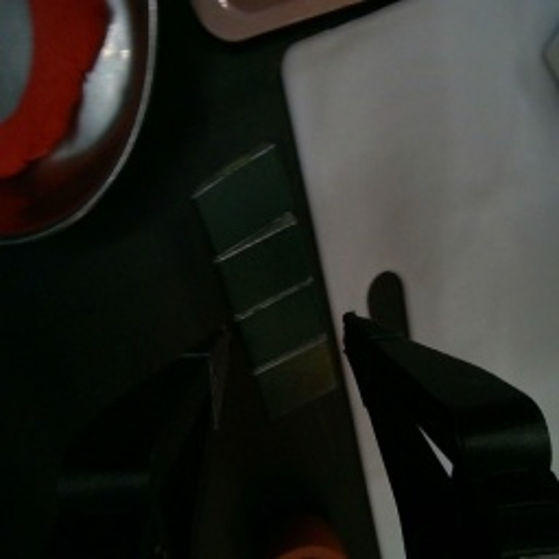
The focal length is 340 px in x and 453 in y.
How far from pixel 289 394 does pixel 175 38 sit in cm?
13.8

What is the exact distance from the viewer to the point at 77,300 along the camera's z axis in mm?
182

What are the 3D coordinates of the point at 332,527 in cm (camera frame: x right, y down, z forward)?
(3.7, 12.9, 23.9)

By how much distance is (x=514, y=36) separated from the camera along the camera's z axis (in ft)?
0.577

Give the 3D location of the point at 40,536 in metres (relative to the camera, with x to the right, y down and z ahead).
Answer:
(-0.152, 0.120, 0.214)

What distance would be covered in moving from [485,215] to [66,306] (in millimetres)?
238

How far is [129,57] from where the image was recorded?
149mm

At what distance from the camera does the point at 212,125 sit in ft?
0.554

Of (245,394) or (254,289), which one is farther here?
(245,394)

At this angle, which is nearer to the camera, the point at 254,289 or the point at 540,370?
the point at 254,289

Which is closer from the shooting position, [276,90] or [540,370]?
[276,90]

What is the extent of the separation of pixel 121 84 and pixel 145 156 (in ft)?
0.086

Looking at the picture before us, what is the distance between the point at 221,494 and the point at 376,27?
22.3cm

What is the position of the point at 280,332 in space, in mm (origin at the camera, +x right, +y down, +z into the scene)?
(0, 18, 162)

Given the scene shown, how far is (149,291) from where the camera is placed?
0.607 ft

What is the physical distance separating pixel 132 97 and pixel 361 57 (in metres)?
0.110

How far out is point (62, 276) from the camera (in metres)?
0.178

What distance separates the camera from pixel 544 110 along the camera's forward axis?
7.36 inches

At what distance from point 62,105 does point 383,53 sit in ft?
0.492

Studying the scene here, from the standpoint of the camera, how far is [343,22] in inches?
6.48

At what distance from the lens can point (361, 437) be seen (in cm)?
22.4
